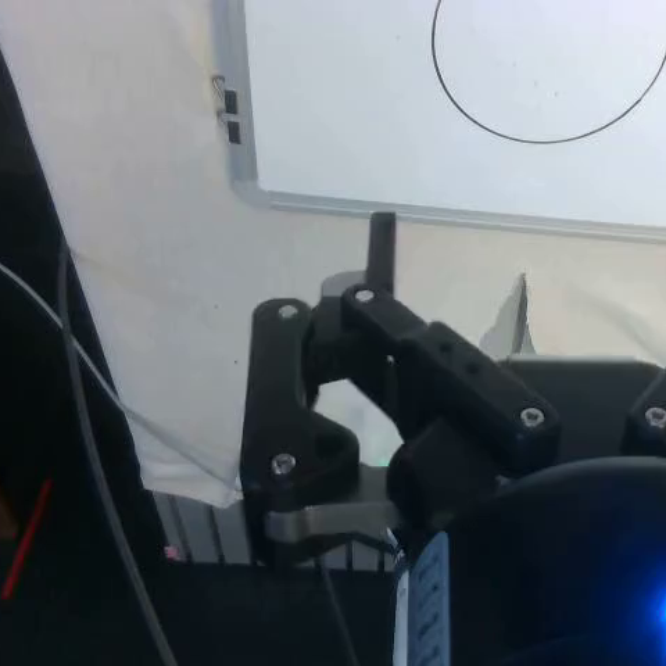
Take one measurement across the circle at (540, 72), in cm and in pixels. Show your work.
Physical span ≈ 14.6 cm
Edge pixels: (436, 72), (661, 72)
Span in the image = 661 - 436 = 225 px
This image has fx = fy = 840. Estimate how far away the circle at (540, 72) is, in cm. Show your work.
Distance from the camera = focal length × physical span / span in the image = 840 × 14.6 / 225 = 54.5 cm
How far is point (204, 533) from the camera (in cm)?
101.6
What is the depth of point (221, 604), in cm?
105.1
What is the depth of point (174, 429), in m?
0.87
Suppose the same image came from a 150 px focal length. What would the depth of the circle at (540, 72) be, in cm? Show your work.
Distance from the camera = focal length × physical span / span in the image = 150 × 14.6 / 225 = 9.7 cm
